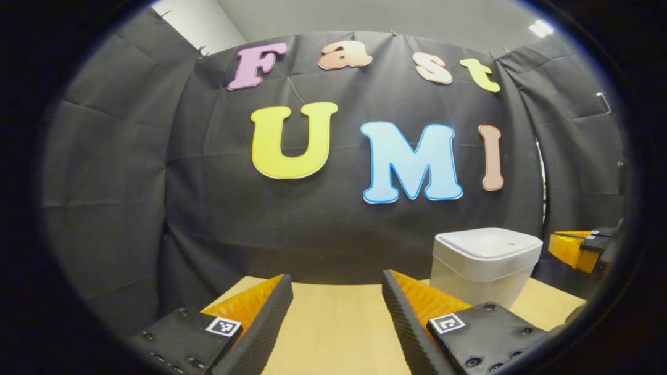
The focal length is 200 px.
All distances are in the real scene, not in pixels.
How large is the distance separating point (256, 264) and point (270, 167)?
17.73 inches

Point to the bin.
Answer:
(485, 263)

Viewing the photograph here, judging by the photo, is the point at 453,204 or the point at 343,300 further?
the point at 453,204

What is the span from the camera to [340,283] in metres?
0.703

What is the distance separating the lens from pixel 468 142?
71.3 centimetres

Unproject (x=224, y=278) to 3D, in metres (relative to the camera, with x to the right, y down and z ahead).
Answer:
(-0.501, 0.473, 0.715)

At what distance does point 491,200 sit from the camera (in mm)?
698

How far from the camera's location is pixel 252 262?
711 mm

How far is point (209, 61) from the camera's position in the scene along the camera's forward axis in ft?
2.585

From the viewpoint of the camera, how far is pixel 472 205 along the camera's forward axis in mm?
698

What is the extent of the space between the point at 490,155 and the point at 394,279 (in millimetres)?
924

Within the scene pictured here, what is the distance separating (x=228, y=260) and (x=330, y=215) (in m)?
0.505

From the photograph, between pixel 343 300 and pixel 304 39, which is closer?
pixel 343 300

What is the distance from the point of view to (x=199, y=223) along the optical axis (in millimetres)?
720

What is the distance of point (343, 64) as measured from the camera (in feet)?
2.533

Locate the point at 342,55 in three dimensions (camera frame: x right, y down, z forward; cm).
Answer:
(4.6, -74.6, 77.3)

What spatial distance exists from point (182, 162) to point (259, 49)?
807 millimetres
